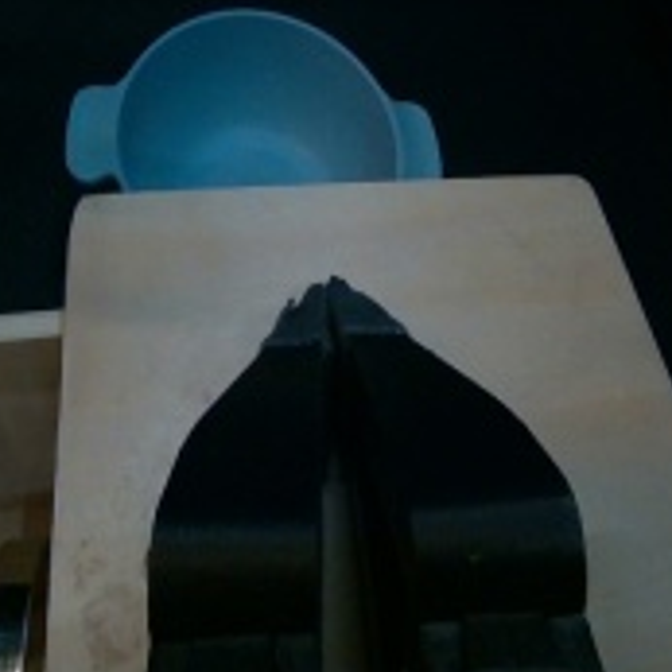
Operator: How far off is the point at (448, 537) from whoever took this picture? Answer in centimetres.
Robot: The z-distance from the camera to the point at (448, 537) is 7.3 cm.
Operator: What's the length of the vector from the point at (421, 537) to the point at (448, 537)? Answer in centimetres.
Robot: The distance from the point at (421, 537) to the point at (448, 537) is 0.3 cm.
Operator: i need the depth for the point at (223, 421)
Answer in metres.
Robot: Measured from the camera, the point at (223, 421) is 0.092 m away.
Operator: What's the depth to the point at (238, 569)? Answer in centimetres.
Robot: Seen from the camera, the point at (238, 569) lies at a depth of 7.1 cm.
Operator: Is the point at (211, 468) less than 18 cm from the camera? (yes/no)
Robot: Yes
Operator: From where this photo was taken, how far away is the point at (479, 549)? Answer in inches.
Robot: The distance from the camera to the point at (479, 549) is 2.9 in.
